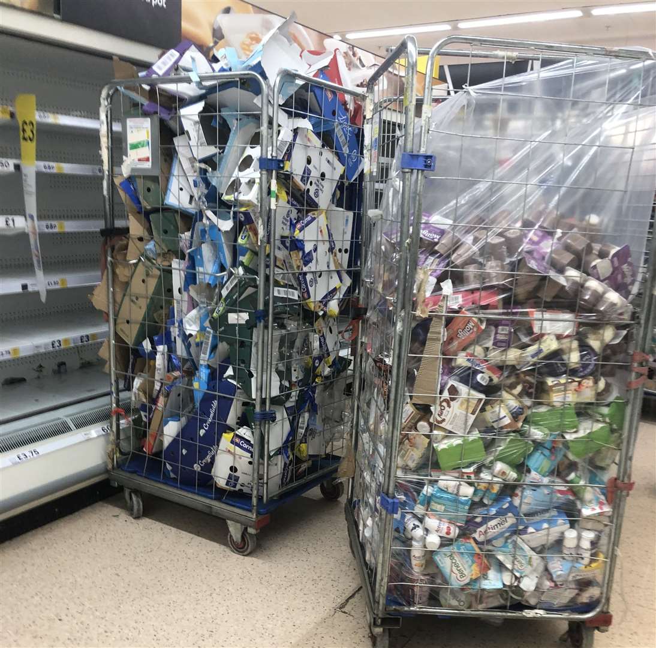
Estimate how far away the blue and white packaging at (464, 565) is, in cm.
182.2
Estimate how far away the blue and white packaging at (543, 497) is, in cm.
181.6
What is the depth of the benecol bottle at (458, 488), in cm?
180.1
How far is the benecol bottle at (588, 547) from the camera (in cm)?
182.7
